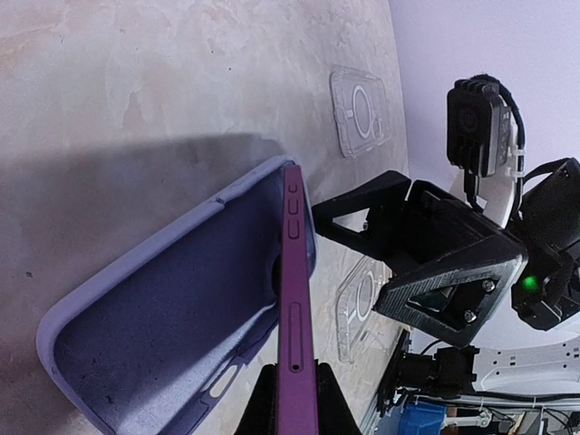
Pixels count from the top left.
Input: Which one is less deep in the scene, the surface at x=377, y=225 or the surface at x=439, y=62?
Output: the surface at x=377, y=225
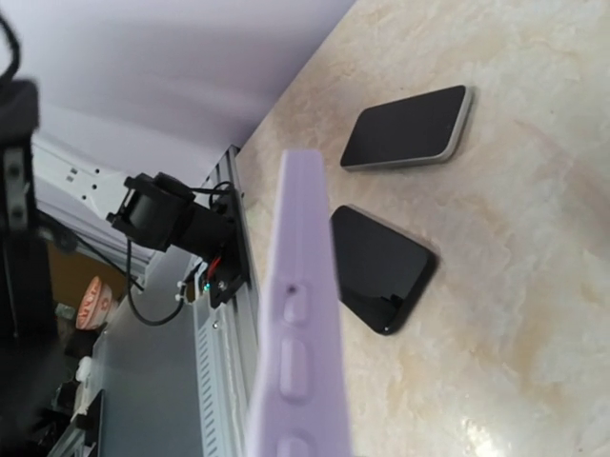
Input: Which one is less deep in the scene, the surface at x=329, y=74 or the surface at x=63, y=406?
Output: the surface at x=329, y=74
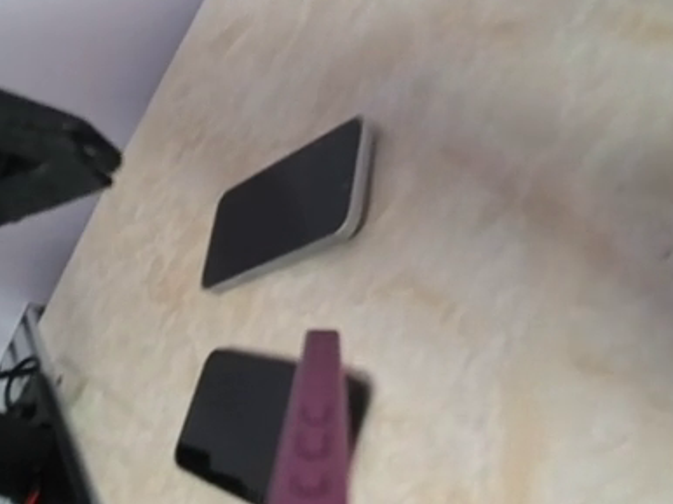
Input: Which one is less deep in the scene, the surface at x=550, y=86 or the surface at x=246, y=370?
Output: the surface at x=550, y=86
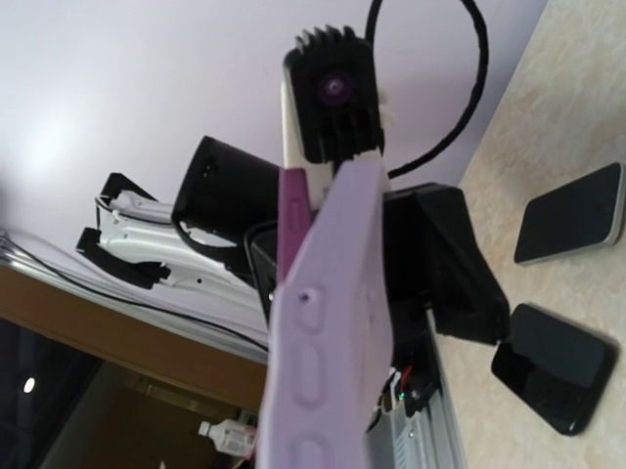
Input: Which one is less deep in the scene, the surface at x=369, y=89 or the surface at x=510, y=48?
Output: the surface at x=369, y=89
